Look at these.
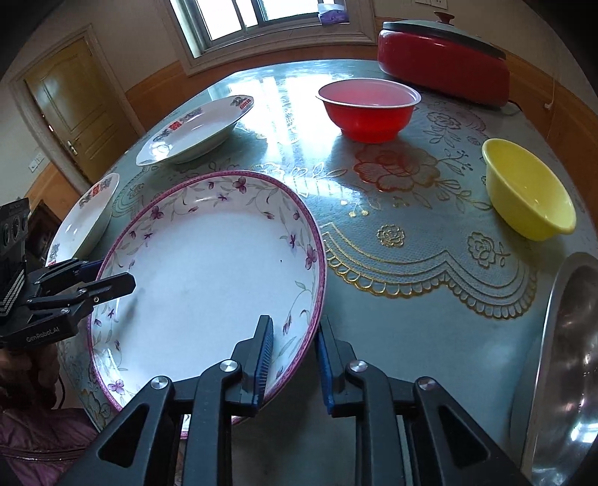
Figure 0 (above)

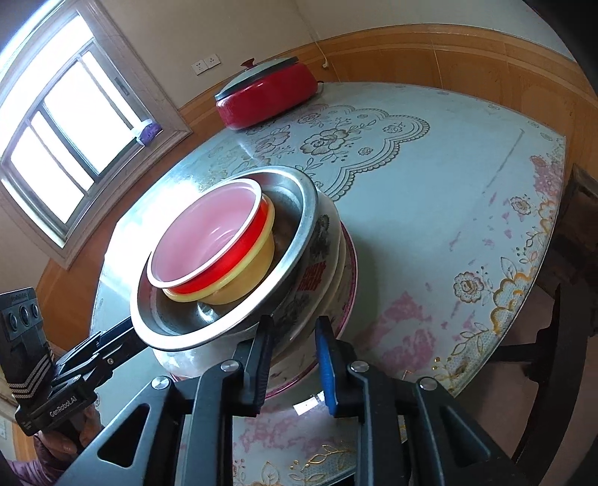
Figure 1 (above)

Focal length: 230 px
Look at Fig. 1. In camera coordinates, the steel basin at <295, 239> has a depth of five inches.
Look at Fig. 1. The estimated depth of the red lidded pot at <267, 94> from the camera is twenty inches.
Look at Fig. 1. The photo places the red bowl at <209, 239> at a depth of eight inches.
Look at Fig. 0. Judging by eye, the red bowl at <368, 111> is seven inches from the camera.
